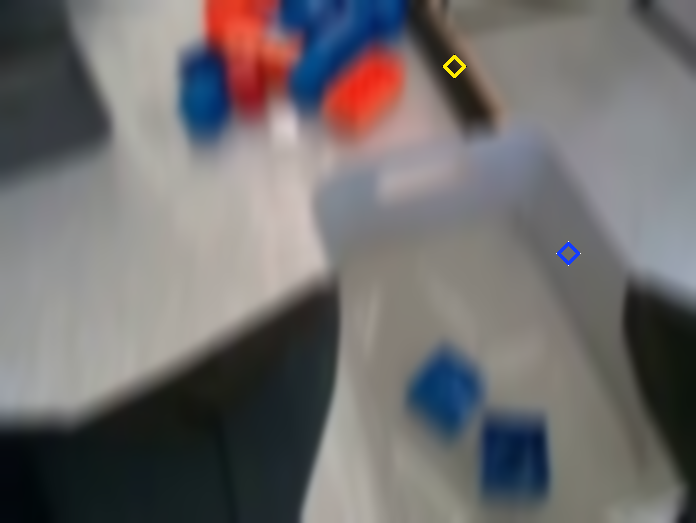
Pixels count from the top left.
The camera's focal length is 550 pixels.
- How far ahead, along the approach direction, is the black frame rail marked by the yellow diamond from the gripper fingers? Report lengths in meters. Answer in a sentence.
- The forward distance from the fingertips along the tool axis to the black frame rail marked by the yellow diamond is 0.366 metres.
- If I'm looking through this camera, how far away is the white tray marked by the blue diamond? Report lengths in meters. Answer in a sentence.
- The distance between the lens and the white tray marked by the blue diamond is 0.305 metres.
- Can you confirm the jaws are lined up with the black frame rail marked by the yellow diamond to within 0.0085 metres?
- no
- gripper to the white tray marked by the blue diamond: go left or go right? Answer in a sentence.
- To line up with the white tray marked by the blue diamond, the gripper must shift right.
